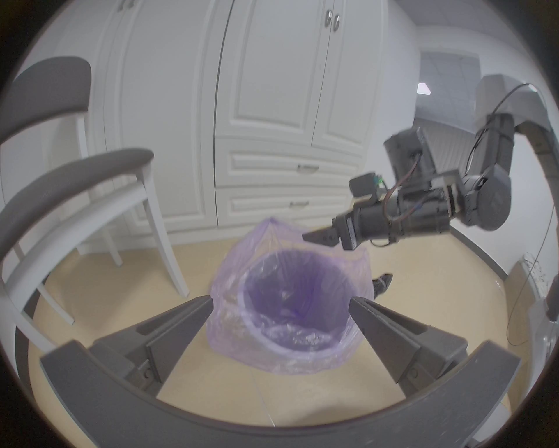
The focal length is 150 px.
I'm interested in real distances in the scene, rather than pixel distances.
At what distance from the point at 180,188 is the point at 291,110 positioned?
0.516m

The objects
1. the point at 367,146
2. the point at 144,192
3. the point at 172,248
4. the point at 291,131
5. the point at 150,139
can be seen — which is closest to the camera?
the point at 144,192

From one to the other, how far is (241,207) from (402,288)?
0.834 meters

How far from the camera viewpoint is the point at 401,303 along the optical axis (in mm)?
478

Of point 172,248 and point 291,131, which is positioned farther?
point 172,248

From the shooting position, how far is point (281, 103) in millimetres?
468

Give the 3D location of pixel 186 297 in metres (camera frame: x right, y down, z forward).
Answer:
(-0.311, 0.245, 0.423)

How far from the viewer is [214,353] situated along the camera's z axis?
305 mm

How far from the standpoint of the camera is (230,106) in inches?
16.23

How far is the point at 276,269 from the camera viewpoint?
0.321m

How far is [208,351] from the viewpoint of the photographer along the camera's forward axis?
304 millimetres

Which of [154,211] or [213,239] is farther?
[213,239]

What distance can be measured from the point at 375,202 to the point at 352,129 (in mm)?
670

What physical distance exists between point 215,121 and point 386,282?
750 millimetres

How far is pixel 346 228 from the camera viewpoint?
0.624 feet

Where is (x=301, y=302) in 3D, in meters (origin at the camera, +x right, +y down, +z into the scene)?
(0.054, 0.190, 0.341)

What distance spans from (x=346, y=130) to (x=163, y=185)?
829 mm

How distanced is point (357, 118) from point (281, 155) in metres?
0.456

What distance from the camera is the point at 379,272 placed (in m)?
0.635

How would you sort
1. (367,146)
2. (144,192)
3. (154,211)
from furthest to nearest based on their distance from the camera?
(367,146)
(154,211)
(144,192)

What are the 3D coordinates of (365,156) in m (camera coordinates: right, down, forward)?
(0.500, -0.391, 0.760)

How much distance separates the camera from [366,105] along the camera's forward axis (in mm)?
576

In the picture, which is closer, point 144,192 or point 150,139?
point 144,192
